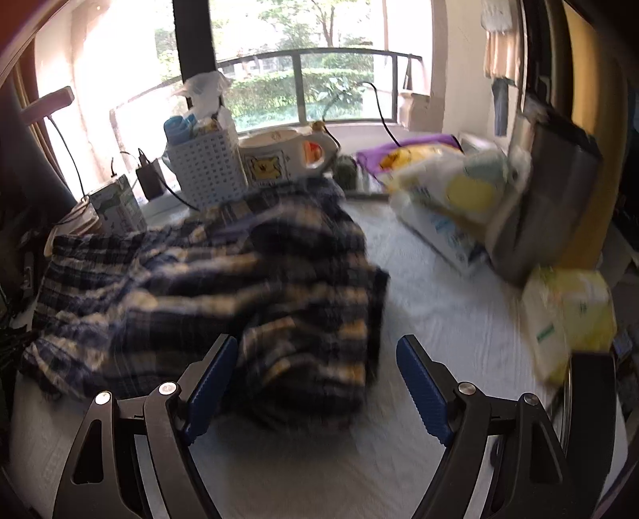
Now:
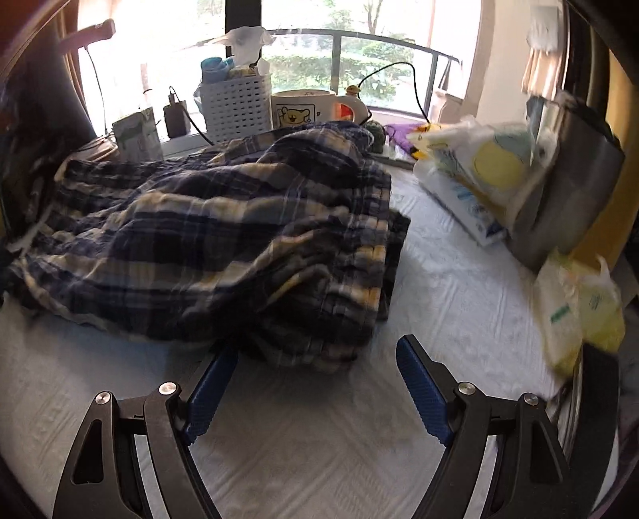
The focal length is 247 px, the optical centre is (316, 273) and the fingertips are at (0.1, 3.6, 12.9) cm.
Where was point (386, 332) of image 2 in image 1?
[378, 390]
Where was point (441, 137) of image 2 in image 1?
[411, 175]
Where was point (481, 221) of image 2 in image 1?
[461, 250]
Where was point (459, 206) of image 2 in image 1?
[438, 238]
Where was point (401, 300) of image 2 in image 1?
[389, 353]
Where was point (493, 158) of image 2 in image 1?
[465, 188]
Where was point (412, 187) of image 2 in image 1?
[390, 223]
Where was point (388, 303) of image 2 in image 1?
[375, 366]
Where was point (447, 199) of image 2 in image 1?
[426, 231]
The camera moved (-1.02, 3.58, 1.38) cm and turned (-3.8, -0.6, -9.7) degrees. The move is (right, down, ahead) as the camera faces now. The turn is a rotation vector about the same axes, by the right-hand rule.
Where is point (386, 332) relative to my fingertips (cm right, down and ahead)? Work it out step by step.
In image 1: (378, 390)
Lens distortion: too large to triangulate
Depth by eye ≈ 13.5 cm
Right of the camera ≈ 4.1 cm
Down from the camera ≈ 3.4 cm
Offset = (right, down, depth) - fingertips = (4.1, 3.4, 13.5) - (0.1, 3.6, 12.9) = (4.0, -0.2, 0.6) cm
Would the fingertips close on that exact spot? maybe
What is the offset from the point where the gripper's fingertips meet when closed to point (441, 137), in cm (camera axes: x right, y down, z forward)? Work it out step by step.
In image 1: (411, 175)
Lens distortion: too large to triangulate
Depth by eye ≈ 17.1 cm
Right of the camera ≈ 10.9 cm
Down from the camera ≈ -11.9 cm
Offset = (right, down, depth) - fingertips = (10.9, -11.9, 17.1) - (0.1, 3.6, 12.9) = (10.8, -15.5, 4.2) cm
Would the fingertips close on that exact spot? no
